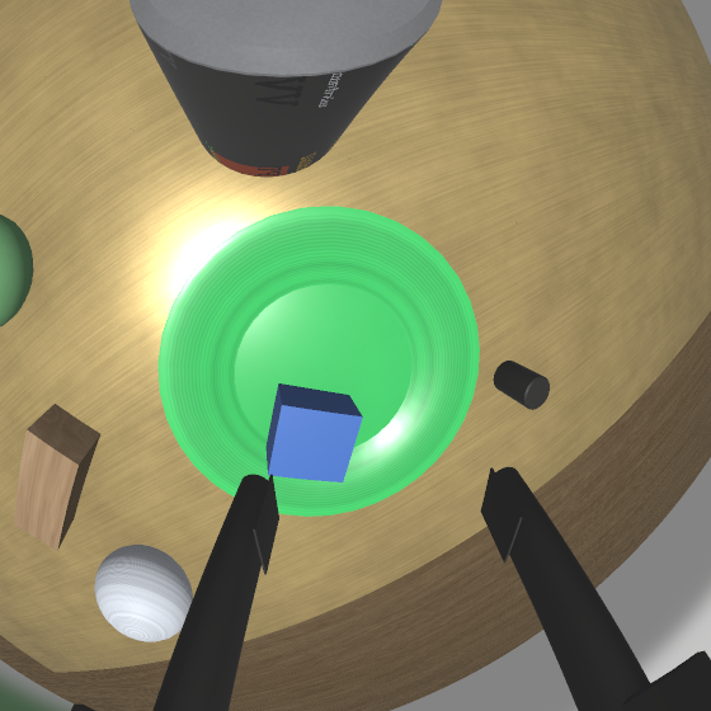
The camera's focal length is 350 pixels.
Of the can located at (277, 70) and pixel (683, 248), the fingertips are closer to the can located at (277, 70).
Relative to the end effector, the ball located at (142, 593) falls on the left.
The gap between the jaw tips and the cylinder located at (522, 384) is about 5 inches.
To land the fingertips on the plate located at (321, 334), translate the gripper 1 inch to the left, 1 inch up and 3 inches forward.
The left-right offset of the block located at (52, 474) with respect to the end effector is 6 inches to the left.
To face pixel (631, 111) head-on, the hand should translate 9 inches to the right and 9 inches up.
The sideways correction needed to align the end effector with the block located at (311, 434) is 1 inch to the left.
